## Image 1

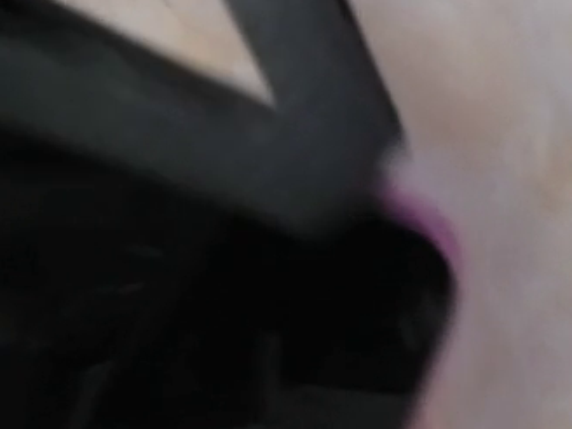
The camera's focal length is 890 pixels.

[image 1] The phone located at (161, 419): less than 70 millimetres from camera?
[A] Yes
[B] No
B
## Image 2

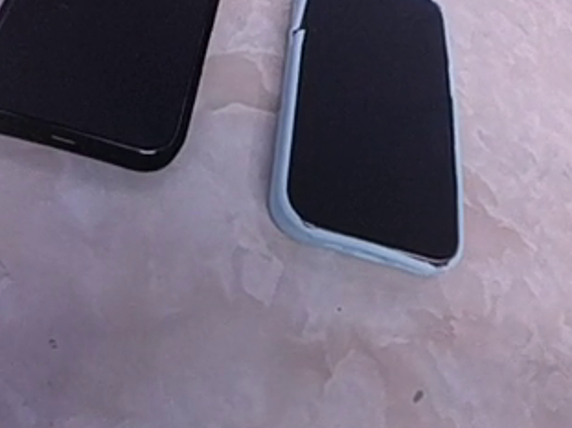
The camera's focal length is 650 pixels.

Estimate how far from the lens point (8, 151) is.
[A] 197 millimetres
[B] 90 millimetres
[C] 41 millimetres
A
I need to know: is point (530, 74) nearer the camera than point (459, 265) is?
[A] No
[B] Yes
A
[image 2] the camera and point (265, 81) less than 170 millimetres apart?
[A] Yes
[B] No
B
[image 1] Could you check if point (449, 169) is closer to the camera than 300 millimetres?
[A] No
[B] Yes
B
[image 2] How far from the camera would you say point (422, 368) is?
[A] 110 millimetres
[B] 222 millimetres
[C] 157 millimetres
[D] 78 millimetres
B
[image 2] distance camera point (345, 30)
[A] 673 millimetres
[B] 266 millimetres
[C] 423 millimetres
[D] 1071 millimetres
B
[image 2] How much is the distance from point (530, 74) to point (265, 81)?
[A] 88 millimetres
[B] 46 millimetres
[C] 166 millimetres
C
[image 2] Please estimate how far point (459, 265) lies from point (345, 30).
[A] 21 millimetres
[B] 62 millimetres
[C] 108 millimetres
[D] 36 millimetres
C
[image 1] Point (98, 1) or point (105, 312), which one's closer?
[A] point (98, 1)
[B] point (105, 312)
B
